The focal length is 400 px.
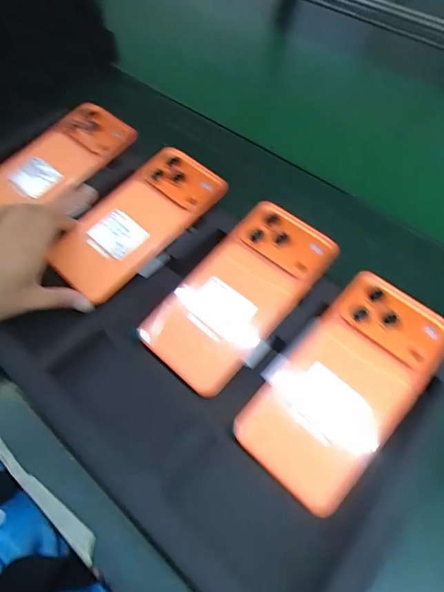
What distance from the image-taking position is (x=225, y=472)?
25.9cm

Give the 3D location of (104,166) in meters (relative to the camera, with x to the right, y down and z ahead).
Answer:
(-0.117, -0.129, 0.402)

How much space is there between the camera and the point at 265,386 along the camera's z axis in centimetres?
29.7

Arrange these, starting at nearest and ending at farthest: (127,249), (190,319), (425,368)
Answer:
(425,368) → (190,319) → (127,249)

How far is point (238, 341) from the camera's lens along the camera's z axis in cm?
31.1

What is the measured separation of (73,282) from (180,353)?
0.12 meters

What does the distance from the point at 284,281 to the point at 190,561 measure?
197 mm

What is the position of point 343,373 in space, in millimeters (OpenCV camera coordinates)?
(86, 55, 286)

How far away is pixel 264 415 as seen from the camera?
281 millimetres

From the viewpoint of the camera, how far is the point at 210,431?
0.27 meters

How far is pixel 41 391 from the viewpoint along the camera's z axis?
277mm

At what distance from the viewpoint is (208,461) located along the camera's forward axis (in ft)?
0.85

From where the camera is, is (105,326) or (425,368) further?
(105,326)

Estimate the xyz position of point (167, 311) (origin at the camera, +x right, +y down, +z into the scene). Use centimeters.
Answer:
(-4.3, 1.2, 32.0)

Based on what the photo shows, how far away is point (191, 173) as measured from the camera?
37.7 centimetres

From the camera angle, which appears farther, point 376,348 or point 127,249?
point 127,249

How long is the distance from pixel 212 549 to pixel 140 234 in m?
0.24

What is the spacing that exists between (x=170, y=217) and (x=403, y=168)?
26.37 inches

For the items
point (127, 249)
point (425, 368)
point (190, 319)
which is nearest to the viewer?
point (425, 368)

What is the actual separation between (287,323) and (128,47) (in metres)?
0.94

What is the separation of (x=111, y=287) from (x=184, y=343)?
0.09 metres

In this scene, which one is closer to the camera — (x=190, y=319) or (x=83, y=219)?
(x=190, y=319)

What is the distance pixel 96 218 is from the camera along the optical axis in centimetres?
37.0
